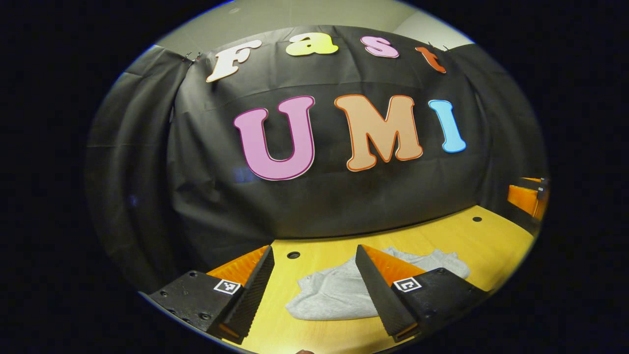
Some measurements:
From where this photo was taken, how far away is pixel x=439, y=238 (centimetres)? 43.3
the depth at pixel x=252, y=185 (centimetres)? 59.4
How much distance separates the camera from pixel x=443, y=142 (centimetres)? 47.8
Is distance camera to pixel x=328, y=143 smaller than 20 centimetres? no
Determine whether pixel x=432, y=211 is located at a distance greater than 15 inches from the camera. yes
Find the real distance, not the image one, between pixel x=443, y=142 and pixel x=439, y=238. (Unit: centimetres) 44.8
